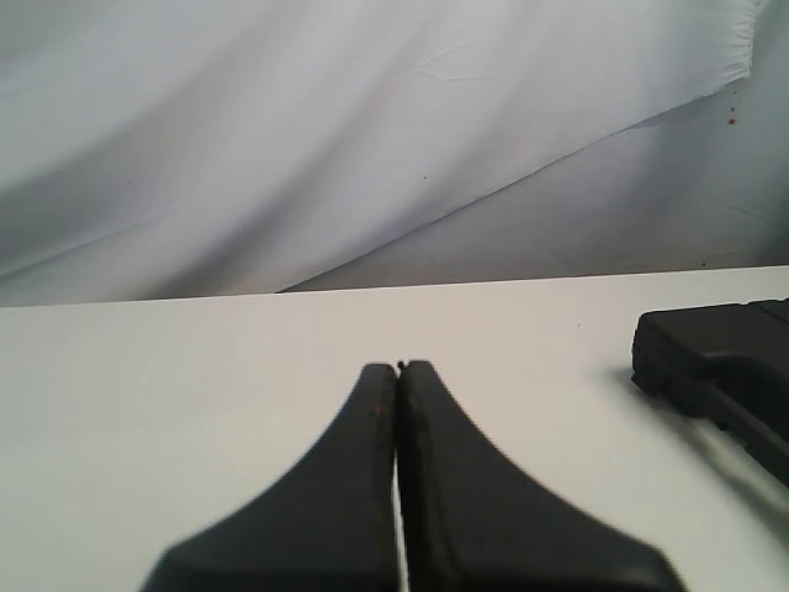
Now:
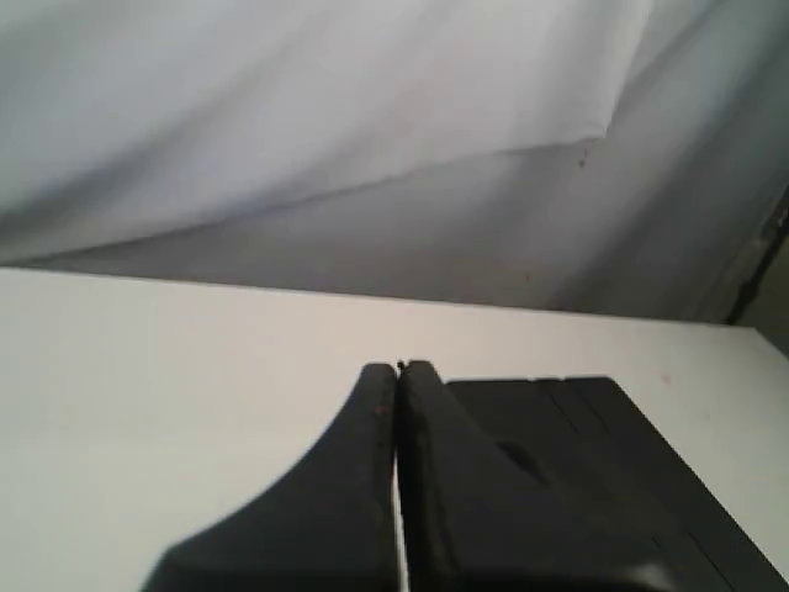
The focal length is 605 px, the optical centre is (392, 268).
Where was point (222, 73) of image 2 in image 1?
[347, 105]
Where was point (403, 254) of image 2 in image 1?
[556, 255]
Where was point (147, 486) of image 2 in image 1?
hidden
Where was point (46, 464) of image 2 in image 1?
[245, 428]
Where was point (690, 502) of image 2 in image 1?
out of view
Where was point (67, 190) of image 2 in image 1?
[232, 244]
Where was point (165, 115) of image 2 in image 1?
[304, 156]
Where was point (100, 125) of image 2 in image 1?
[252, 176]
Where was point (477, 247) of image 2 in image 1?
[636, 232]
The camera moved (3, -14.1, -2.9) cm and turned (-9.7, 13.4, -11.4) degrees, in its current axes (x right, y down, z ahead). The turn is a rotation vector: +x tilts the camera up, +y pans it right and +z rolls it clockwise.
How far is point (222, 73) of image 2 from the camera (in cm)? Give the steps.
Match in image 1: (347, 105)
Lens distortion: small
With the camera's turn undone = (347, 105) rotated by (9.7, -13.4, 11.4) degrees = (241, -42)
Shift in y = -42 - 73 = -115 px
Pixels from centre = -42 - 268 = -310 px
Depth = (focal length · move down - pixels from centre · move ahead) / shift = (605 · (-14.1) - (-310) · (-2.9)) / (-115) = (-8530.5 - 899) / (-115) = -9429.5 / (-115) = 82.0 cm
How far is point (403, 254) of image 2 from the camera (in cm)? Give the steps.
Match in image 1: (556, 255)
Lens distortion: small
With the camera's turn undone = (556, 255) rotated by (9.7, -13.4, 11.4) degrees = (422, 172)
Shift in y = 172 - 254 = -82 px
Pixels from centre = 172 - 268 = -96 px
Depth = (focal length · move down - pixels from centre · move ahead) / shift = (605 · (-14.1) - (-96) · (-2.9)) / (-82) = (-8530.5 - 278.4) / (-82) = -8808.9 / (-82) = 107.4 cm
